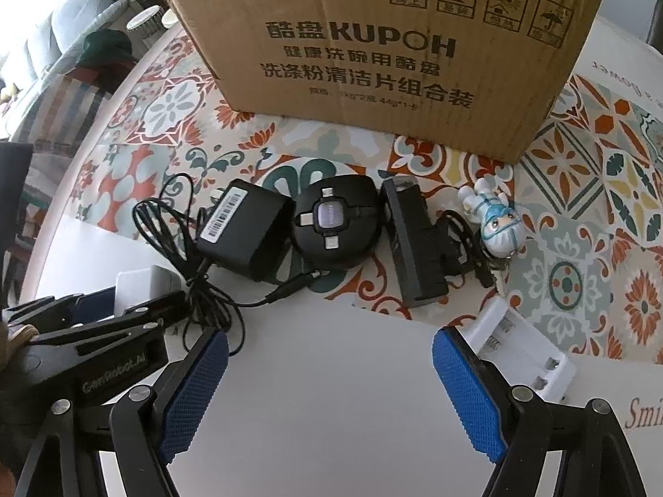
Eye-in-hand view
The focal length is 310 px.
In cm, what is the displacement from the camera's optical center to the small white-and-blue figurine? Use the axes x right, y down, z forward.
(9.2, -0.9, 14.5)
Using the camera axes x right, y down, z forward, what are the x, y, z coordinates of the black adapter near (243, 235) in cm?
(-4.8, -0.8, 16.6)
